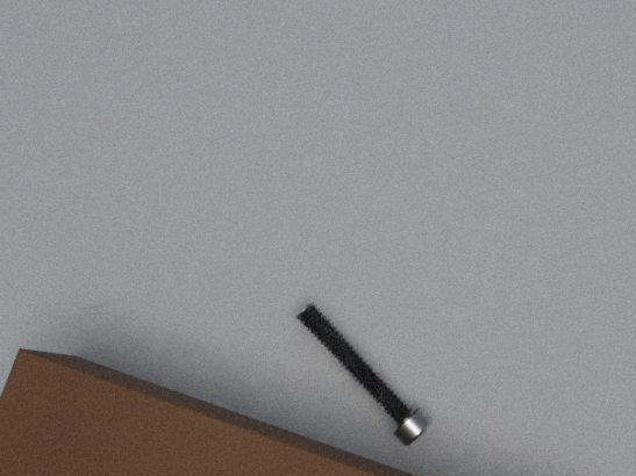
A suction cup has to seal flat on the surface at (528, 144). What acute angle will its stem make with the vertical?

0°.

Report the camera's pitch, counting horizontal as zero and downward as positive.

80°.

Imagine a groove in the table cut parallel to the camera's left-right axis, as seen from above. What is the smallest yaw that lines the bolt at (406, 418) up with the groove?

47°.

